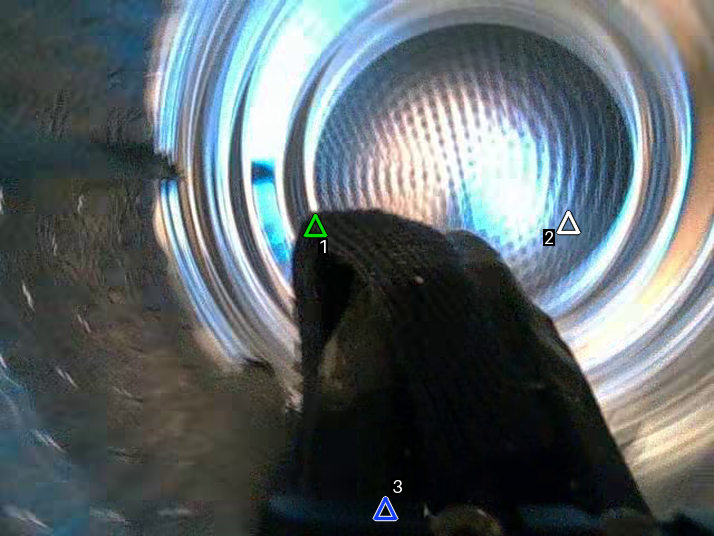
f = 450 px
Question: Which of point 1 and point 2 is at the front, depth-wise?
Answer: Point 1

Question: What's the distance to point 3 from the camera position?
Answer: 6.4 cm

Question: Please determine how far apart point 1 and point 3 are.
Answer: 4.6 cm

